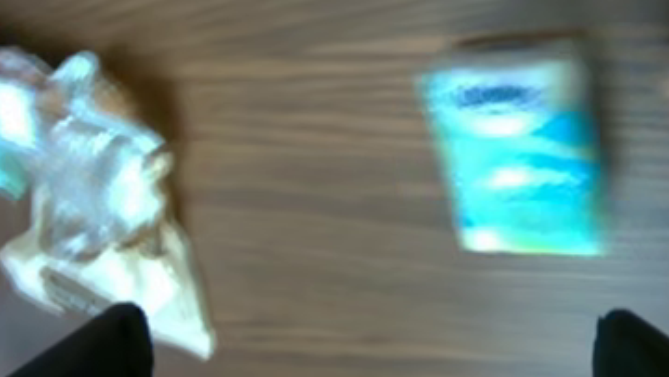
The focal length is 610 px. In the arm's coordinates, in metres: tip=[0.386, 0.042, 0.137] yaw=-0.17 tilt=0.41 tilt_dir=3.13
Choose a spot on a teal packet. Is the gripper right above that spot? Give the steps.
Teal packet: pixel (506, 90)
Where the gripper would land: (535, 64)
Error right in the picture ≈ -0.008 m
Error up in the picture ≈ -0.009 m
Picture right, in the arm's axes = (cos(yaw), sin(yaw)) = (cos(-0.17), sin(-0.17)) = (0.986, -0.169)
Picture up, in the arm's axes = (-sin(yaw), cos(yaw)) = (0.169, 0.986)
Move = error right × picture right + error up × picture up = -0.008 × (0.986, -0.169) + (-0.009) × (0.169, 0.986) = (-0.009, -0.008) m
Goal = tip + move = (0.386, 0.042) + (-0.009, -0.008) = (0.377, 0.034) m
Distance to move = √((-0.009)² + (-0.008)²) = 0.012 m
Lined up (within 0.02 m)? 0.012 < 0.02, so yes
